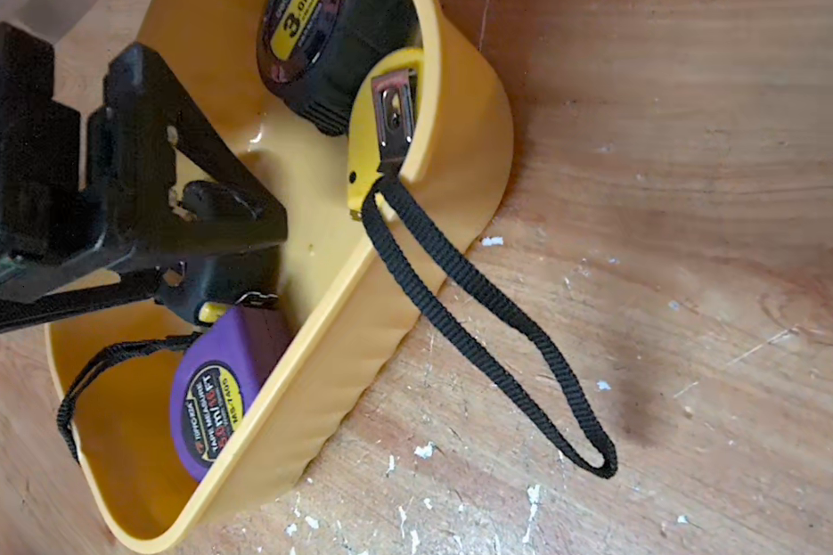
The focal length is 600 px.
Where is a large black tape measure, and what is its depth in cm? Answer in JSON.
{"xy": [339, 11], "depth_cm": 22.7}
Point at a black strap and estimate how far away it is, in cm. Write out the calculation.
Position in the image: (387, 185)
Endpoints: (366, 198), (617, 465)
Size in pixels = sqrt((617 - 366)**2 + (465 - 198)**2) = 366 px
Real size ~ 11.2 cm
Depth = focal length * real size / size in pixels = 600 * 11.2 / 366 = 18.4 cm
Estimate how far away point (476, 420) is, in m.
0.234
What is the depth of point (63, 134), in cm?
19.1
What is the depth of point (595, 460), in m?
0.206
